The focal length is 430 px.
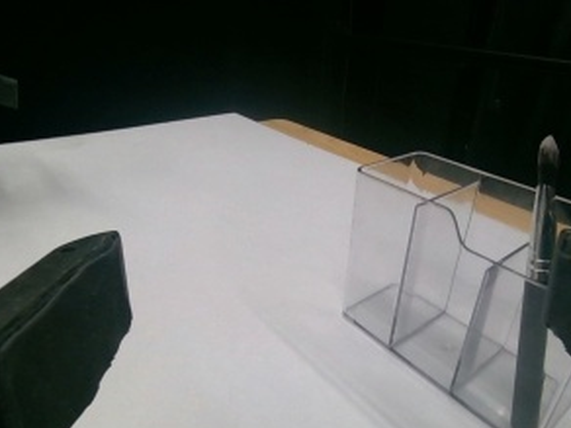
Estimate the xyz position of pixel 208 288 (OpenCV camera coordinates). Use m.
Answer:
(-0.054, 0.052, 0.301)

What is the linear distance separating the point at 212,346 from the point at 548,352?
6.82 inches

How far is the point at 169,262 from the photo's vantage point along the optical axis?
1.074 ft

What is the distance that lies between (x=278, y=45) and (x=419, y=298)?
1.35 metres

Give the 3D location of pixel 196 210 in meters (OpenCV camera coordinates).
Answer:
(-0.085, -0.004, 0.410)

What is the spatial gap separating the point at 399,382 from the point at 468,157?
1.53 metres

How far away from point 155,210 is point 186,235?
0.06 meters

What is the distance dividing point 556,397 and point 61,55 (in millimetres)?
1074

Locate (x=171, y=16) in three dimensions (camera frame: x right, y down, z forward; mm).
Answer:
(-297, -515, 1114)

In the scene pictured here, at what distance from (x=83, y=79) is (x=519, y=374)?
1070mm

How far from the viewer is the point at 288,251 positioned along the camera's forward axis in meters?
0.35

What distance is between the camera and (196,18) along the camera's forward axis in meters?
1.17

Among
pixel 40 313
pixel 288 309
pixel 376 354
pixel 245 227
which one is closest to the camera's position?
pixel 40 313

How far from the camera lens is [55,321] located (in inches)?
2.54

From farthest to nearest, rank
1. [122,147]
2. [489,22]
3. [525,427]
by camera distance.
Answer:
1. [489,22]
2. [122,147]
3. [525,427]

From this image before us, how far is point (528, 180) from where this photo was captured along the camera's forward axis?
1.99 m

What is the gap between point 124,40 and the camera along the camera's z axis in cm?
104.2

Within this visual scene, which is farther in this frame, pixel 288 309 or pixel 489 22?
pixel 489 22

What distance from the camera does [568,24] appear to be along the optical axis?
168.5 cm

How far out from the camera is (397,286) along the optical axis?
0.23m

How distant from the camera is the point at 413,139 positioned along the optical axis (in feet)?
5.32

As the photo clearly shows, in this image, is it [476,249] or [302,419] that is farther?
[476,249]

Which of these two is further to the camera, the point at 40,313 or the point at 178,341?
the point at 178,341
